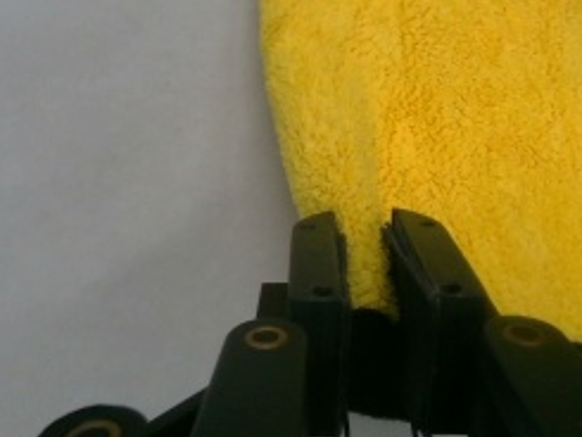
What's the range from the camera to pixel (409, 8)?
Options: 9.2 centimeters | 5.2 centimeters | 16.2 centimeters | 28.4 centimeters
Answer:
16.2 centimeters
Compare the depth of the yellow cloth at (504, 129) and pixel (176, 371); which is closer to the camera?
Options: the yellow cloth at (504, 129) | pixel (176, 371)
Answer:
pixel (176, 371)
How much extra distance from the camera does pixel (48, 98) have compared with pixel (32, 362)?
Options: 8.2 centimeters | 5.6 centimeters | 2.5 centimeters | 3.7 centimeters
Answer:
2.5 centimeters
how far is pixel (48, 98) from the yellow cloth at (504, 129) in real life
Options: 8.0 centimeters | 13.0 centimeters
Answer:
13.0 centimeters
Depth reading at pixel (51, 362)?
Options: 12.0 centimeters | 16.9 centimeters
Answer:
12.0 centimeters
